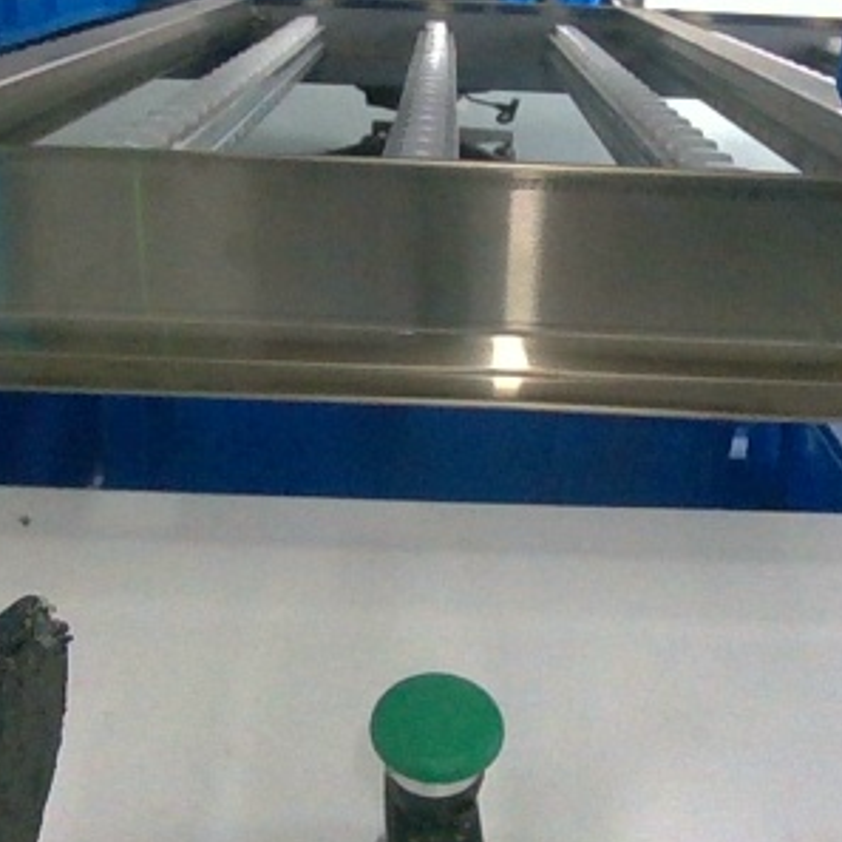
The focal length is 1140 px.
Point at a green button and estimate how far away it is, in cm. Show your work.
Position in the image: (438, 727)
Opposite edges: (372, 728), (503, 728)
Apparent size = 503 - 372 = 131 px
Actual size ≈ 3.7 cm
Depth = focal length * actual size / apparent size = 1140 * 3.7 / 131 = 32.2 cm
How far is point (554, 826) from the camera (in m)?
0.384
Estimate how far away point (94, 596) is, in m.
0.474
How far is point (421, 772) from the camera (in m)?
0.312
